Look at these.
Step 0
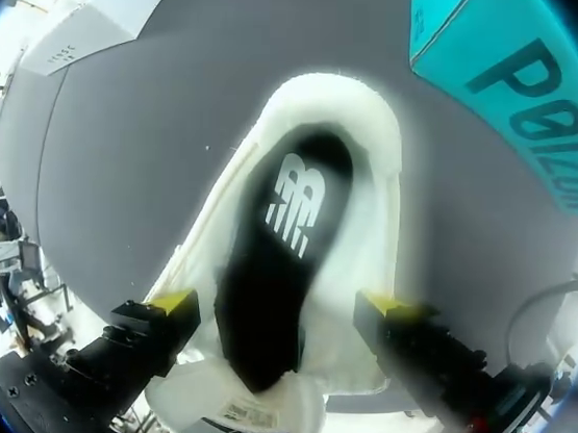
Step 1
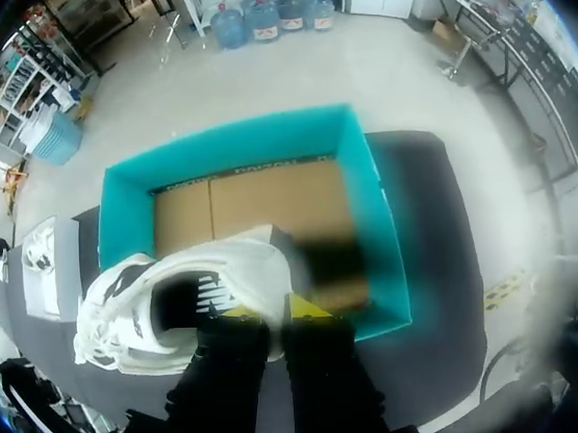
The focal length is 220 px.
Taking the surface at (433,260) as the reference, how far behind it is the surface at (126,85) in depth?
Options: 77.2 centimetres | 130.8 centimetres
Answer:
130.8 centimetres
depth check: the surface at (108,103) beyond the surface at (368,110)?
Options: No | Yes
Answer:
Yes
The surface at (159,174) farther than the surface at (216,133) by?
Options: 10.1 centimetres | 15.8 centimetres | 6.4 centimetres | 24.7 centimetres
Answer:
6.4 centimetres
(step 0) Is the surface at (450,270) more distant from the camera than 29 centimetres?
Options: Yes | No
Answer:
No
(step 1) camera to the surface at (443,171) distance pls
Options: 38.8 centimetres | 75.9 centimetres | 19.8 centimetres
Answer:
38.8 centimetres
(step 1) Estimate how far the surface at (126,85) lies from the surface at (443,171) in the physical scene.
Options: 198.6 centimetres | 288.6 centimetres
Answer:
288.6 centimetres
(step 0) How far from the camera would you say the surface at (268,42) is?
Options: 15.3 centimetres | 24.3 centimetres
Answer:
15.3 centimetres
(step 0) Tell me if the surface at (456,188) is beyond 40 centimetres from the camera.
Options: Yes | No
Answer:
No
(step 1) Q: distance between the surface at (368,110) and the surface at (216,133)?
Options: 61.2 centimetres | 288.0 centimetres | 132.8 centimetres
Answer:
132.8 centimetres
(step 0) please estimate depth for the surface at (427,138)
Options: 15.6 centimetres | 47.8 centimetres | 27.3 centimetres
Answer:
15.6 centimetres
